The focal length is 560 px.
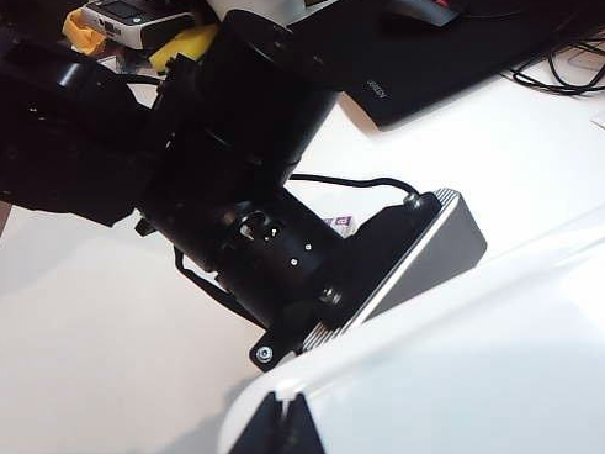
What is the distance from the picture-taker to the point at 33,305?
1.694 feet

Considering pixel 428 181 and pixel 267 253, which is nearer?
pixel 267 253

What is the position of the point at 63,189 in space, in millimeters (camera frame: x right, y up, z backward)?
(-99, 16, -241)

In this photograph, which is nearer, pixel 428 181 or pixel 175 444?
pixel 175 444

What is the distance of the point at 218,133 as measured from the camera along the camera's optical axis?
0.239 m

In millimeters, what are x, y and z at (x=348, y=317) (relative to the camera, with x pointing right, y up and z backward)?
(14, -28, -174)

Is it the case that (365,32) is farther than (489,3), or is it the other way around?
(365,32)

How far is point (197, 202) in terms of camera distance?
0.254 meters

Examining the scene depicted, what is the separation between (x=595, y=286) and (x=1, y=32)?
8.85 inches

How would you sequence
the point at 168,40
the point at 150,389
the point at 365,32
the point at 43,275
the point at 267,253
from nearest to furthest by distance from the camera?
the point at 267,253 → the point at 150,389 → the point at 43,275 → the point at 365,32 → the point at 168,40

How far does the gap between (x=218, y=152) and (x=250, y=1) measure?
63.1 cm

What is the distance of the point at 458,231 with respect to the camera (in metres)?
0.192

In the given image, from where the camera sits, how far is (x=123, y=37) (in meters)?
0.928

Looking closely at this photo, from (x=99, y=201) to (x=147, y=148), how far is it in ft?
0.101

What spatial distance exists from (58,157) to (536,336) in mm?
191

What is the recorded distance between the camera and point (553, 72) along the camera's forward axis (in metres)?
0.504

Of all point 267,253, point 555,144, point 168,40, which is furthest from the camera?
point 168,40

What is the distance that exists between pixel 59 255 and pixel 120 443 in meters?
0.261

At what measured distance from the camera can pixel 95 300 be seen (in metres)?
0.488

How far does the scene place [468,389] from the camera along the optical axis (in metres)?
0.121

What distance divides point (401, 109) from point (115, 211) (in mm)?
342

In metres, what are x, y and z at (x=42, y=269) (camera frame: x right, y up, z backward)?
(-0.247, -0.040, -0.559)

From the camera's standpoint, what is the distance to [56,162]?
0.763ft
